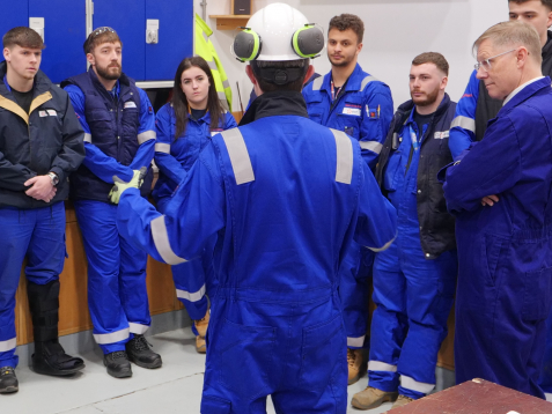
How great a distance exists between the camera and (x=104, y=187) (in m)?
4.12

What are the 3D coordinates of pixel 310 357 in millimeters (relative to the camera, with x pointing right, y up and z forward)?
(94, -413, 2195)

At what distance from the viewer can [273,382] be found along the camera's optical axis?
7.21 ft

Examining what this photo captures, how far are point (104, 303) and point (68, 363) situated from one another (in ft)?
1.18

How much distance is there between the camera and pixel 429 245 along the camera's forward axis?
3669mm

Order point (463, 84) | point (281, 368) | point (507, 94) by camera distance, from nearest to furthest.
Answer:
point (281, 368) < point (507, 94) < point (463, 84)

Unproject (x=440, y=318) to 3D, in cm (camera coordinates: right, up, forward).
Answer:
(78, -53, 383)

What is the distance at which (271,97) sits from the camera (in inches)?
86.4

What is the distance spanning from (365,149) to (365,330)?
37.9 inches

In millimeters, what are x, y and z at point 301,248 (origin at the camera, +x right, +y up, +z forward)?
(68, -111, 2169)

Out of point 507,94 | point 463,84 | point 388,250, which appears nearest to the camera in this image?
point 507,94

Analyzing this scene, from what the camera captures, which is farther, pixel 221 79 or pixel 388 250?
pixel 221 79

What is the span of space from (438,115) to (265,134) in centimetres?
179

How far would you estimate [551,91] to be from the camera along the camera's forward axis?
111 inches

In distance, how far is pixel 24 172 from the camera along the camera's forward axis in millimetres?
3760

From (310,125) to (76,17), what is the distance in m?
2.73

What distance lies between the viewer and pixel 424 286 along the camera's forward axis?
3760 millimetres

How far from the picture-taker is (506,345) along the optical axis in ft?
9.69

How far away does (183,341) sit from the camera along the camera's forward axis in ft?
15.6

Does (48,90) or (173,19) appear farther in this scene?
(173,19)

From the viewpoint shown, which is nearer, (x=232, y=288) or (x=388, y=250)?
(x=232, y=288)

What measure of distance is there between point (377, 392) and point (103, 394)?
1.35 meters

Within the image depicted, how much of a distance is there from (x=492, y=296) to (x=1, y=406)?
2341mm
